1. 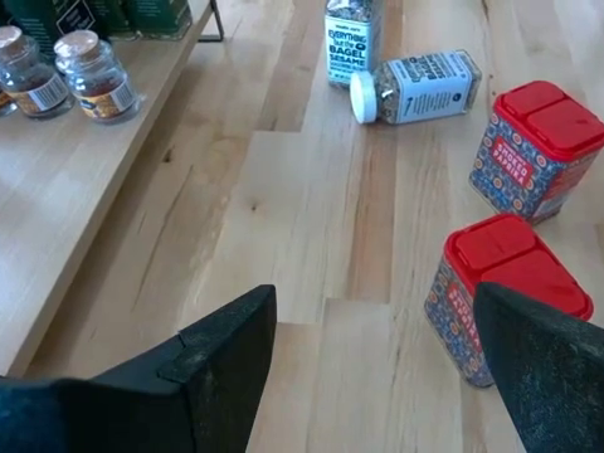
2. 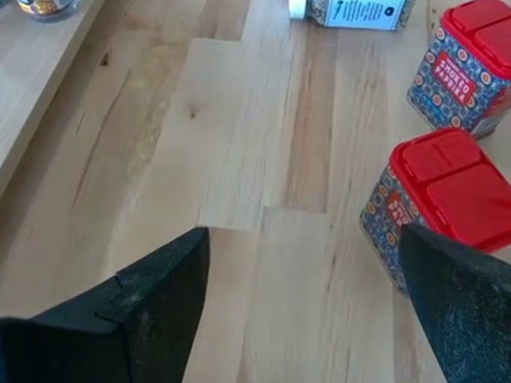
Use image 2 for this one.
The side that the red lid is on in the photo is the right.
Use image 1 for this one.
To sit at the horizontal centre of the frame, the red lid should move left.
